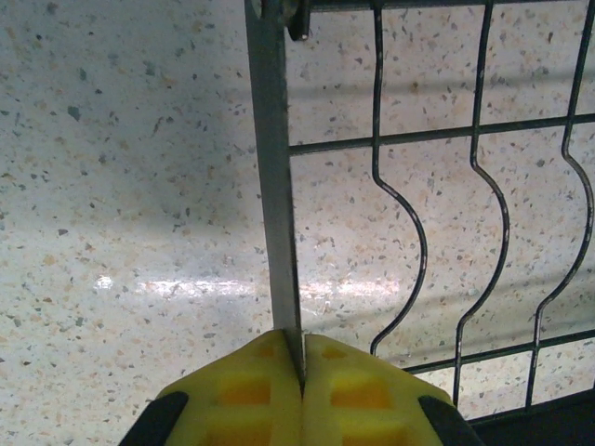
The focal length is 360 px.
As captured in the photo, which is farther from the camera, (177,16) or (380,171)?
(380,171)

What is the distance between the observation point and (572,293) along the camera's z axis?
177 millimetres

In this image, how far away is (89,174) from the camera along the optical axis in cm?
11.8

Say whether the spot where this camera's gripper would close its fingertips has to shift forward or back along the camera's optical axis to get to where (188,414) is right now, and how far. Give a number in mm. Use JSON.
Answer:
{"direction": "back", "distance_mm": 36}

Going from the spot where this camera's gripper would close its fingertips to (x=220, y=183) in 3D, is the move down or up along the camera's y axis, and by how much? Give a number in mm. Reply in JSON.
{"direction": "up", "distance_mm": 48}

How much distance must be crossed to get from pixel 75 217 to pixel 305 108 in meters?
0.087

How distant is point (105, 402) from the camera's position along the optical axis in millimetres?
144

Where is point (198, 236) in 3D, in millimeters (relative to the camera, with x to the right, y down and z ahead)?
(-36, 5, 132)

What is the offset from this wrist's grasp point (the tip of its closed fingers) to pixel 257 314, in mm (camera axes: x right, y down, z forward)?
(-17, 3, 53)

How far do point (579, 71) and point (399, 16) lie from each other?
0.260ft

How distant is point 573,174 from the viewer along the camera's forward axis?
0.156 metres

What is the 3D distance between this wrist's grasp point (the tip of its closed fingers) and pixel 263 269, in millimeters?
52

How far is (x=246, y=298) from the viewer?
0.469 ft

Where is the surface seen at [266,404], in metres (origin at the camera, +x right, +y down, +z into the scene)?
(-0.005, 0.031, 0.062)

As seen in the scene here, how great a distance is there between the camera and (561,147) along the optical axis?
0.151 m

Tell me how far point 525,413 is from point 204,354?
172 millimetres

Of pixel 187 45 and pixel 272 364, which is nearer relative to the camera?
pixel 272 364

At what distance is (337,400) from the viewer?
0.064m

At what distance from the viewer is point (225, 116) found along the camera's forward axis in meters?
0.121

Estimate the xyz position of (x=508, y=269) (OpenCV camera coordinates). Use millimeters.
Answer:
(97, 22, 165)

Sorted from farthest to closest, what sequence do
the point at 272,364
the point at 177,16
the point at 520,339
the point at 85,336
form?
the point at 520,339
the point at 85,336
the point at 177,16
the point at 272,364

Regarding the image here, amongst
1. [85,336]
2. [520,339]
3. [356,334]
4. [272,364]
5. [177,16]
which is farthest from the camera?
[520,339]

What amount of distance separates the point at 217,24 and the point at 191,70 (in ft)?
0.052

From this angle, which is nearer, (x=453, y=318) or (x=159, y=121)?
(x=159, y=121)

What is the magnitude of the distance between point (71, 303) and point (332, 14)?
13.6 cm

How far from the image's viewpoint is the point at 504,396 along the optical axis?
0.623 feet

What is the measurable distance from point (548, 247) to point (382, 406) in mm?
147
